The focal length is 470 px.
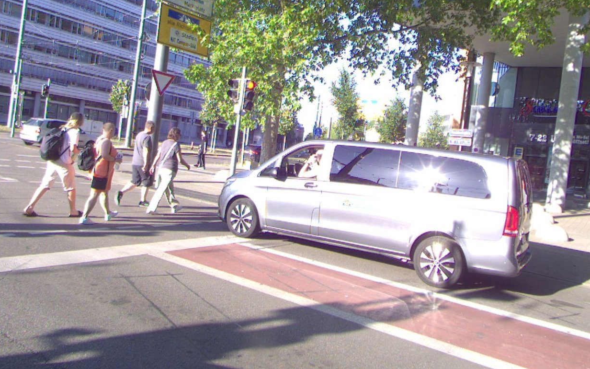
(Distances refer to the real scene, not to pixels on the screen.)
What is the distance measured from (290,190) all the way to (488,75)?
31.2 meters

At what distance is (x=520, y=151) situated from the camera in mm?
34574

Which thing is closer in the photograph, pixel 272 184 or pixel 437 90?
pixel 272 184

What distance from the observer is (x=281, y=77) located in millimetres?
16117

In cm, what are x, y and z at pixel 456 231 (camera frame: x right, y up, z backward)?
(218, -61, -637)

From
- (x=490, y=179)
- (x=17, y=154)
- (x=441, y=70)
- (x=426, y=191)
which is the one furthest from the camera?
(x=441, y=70)

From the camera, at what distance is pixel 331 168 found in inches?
293

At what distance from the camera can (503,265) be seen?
19.9 ft

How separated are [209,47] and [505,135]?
28.8m

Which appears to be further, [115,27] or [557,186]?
[115,27]

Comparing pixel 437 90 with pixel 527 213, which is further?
pixel 437 90

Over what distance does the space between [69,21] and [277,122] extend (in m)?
55.0

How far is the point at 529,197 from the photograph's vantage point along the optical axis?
6556 mm

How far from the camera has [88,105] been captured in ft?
217

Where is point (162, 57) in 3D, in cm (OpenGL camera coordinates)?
(-2088, 1929, -7370)

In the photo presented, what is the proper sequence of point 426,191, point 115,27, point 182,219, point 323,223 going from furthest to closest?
point 115,27
point 182,219
point 323,223
point 426,191

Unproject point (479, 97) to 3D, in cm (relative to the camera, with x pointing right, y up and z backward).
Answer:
(1377, 626, -3472)

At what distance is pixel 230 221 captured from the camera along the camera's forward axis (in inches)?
330

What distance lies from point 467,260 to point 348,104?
103ft

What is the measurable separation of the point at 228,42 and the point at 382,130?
3335 cm

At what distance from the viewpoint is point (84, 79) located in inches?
2500

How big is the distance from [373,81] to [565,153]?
11.5 metres

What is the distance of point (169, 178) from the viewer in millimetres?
9554
